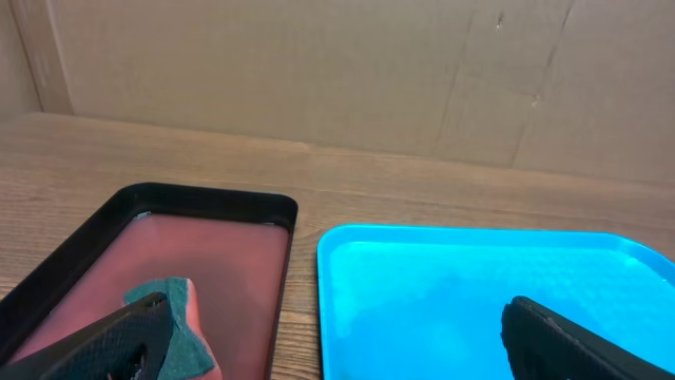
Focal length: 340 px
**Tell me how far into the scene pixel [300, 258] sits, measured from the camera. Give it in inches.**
around 13.9 inches

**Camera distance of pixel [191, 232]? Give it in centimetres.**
around 36.2 centimetres

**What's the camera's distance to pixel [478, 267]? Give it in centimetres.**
around 36.8 centimetres

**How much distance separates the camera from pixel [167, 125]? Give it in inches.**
around 24.5 inches

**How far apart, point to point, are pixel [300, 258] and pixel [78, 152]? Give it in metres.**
around 0.390 metres

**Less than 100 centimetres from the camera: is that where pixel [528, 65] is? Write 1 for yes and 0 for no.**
1

